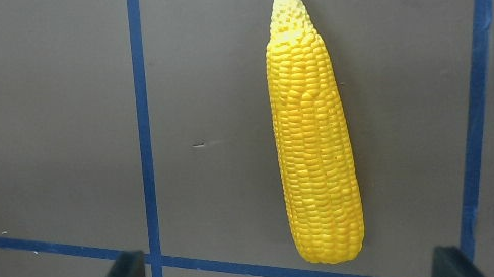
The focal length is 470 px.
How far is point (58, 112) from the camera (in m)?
0.382
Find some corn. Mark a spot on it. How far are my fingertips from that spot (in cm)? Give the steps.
Where the fingertips would meet: at (284, 259), depth: about 16.0 cm
Corn: at (309, 125), depth: about 29.0 cm
Ahead = object depth - fingertip depth = 29.0 - 16.0 = 13.0 cm
Right of the fingertips: about 2.5 cm
Down from the fingertips: about -3.6 cm
Total distance = sqrt(ahead^2 + right^2 + down^2) = sqrt(13.0^2 + 2.5^2 + (-3.6)^2) = 13.7 cm
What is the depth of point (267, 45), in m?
0.332
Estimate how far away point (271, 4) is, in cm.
32.5
